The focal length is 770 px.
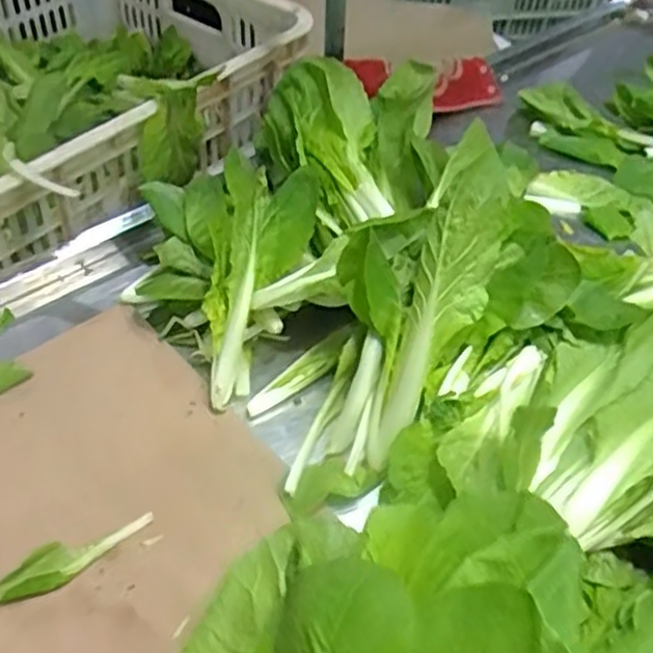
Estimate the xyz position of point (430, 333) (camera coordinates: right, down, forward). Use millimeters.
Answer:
(67, 4, 498)

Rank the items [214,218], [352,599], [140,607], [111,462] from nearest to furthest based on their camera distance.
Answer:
1. [352,599]
2. [140,607]
3. [111,462]
4. [214,218]

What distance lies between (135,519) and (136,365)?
12.3 centimetres

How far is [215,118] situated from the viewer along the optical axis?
0.785m

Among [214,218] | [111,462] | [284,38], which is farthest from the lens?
[284,38]

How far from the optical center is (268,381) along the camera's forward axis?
22.02 inches

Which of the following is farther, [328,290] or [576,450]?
[328,290]

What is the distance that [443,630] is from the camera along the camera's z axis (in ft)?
0.858

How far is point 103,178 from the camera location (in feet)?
2.529

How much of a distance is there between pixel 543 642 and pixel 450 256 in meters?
0.288

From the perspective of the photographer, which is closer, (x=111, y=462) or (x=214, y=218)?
(x=111, y=462)

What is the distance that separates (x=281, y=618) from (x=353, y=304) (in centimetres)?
27.8

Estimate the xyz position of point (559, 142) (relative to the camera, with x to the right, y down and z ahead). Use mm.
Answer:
(233, -184, 771)

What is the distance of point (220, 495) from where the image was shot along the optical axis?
19.55 inches

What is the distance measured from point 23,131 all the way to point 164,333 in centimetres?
34.8

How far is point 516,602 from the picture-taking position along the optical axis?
0.821 ft

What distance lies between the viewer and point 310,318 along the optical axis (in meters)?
0.592

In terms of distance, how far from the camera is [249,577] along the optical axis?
33.3 centimetres

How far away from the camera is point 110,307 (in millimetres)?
599

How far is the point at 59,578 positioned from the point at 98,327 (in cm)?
20.2

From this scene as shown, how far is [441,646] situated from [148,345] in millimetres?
371

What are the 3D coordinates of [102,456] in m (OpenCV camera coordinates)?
(-0.150, 0.086, 0.509)

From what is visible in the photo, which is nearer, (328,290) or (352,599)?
(352,599)
